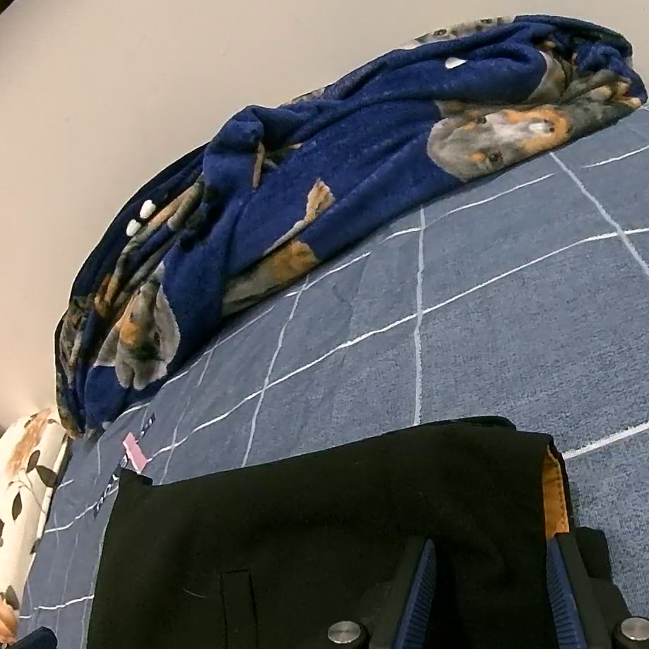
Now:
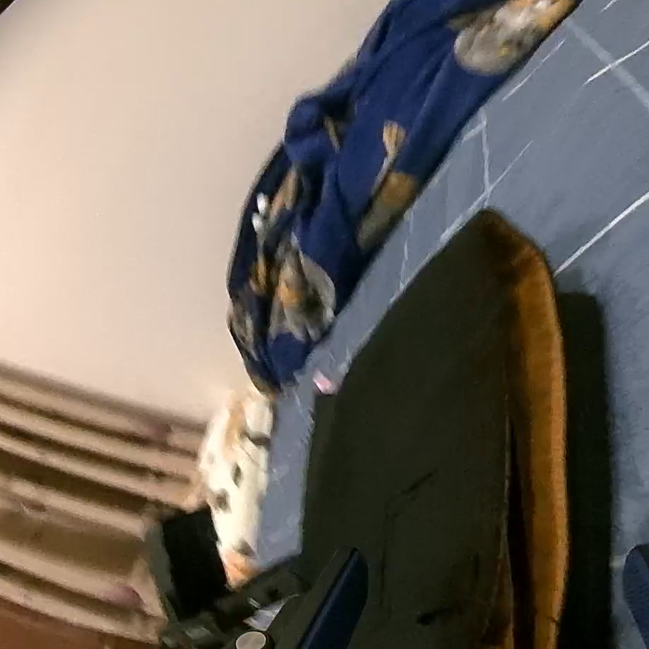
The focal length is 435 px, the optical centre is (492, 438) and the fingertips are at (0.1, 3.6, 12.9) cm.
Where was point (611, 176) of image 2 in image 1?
[614, 371]
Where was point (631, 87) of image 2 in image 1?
[643, 270]
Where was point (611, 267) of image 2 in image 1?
[618, 493]
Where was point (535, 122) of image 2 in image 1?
[499, 256]
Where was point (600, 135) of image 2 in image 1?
[598, 312]
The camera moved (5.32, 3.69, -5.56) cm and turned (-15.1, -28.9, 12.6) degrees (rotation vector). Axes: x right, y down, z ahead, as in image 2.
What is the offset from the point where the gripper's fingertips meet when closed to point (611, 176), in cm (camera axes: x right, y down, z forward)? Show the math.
In image 1: (614, 371)
Lens distortion: significant, but it mostly cancels in the depth
Corrected for the turn = (614, 371) rotated by (15.1, 28.9, -12.6) degrees = (908, 123)
Parallax in x = 908 - 611 = 297 px
Pixels from centre = 908 - 492 = 416 px
Depth = (focal length * move right - pixels from centre * move ahead) / parallax = (435 * 5.32 - 416 * (-5.56)) / 297 = (2314.2 - (-2312.96)) / 297 = 4627.16 / 297 = 15.6 cm
Right of the camera: about 5.1 cm
Down from the camera: about -11.2 cm
From the fingertips = (right, down, depth) - fingertips = (5.1, -11.2, 15.6) - (0.1, 3.6, 12.9) = (5.0, -14.8, 2.7) cm
Is that point where the fingertips would close? no
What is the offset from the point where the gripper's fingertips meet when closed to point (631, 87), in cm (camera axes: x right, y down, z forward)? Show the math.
In image 1: (643, 270)
Lens distortion: too large to triangulate
Depth: about 16.0 cm
Right of the camera: about 7.2 cm
Down from the camera: about -18.0 cm
From the fingertips = (right, down, depth) - fingertips = (7.2, -18.0, 16.0) - (0.1, 3.6, 12.9) = (7.1, -21.6, 3.1) cm
Is that point where the fingertips would close? no
